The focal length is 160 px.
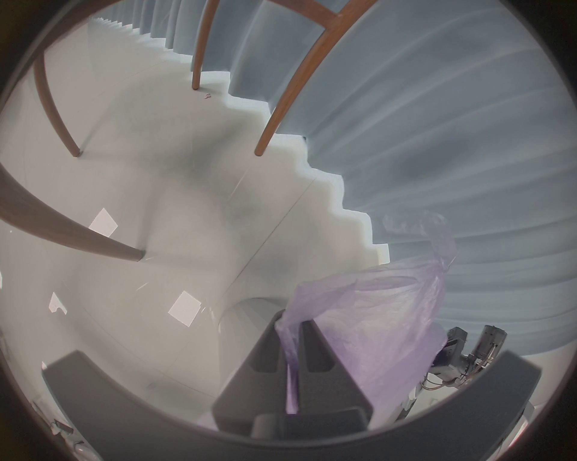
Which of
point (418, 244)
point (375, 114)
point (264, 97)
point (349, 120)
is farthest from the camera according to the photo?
point (418, 244)

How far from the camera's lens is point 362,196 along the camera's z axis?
0.474 metres

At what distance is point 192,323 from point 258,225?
0.996ft

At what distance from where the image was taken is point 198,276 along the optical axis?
327mm

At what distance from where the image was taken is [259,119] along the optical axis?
0.470m

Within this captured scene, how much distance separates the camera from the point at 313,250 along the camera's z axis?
495 millimetres

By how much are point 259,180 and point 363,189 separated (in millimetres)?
336

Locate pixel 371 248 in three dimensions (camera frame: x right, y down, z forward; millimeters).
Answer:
(380, 80, 652)

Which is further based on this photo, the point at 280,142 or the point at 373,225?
the point at 373,225

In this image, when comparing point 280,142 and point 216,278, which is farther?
point 280,142

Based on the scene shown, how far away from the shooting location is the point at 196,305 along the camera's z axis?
31.3cm

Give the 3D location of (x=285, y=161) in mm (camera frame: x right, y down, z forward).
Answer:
(-7, -232, 497)

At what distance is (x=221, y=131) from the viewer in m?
0.401

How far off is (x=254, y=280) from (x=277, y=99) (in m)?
0.557

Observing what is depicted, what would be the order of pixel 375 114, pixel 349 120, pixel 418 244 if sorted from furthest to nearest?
pixel 418 244
pixel 349 120
pixel 375 114

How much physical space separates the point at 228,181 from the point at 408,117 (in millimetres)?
473

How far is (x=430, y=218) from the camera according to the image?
0.409 metres

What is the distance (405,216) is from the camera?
0.488 metres

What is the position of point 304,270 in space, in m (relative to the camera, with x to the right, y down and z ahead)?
(0.054, 0.121, 0.468)

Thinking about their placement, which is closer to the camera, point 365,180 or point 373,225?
point 365,180

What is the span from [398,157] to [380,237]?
1.082 feet

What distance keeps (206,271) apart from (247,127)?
1.489ft

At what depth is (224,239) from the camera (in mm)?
370
